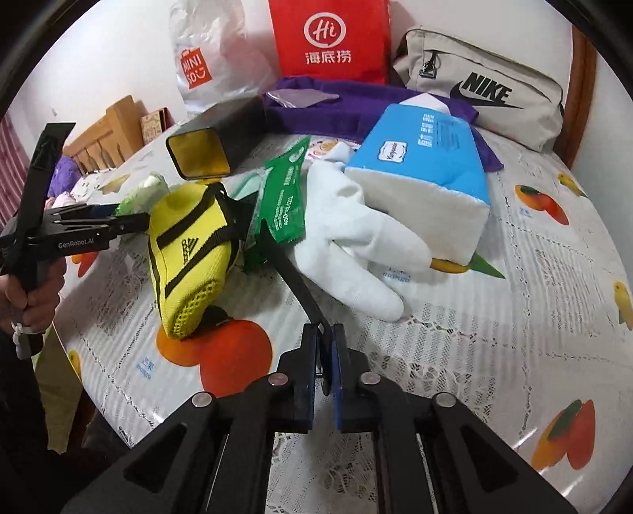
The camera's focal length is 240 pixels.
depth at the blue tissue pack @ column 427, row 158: 124 mm
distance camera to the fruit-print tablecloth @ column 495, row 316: 121 mm
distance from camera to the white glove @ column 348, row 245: 118 mm
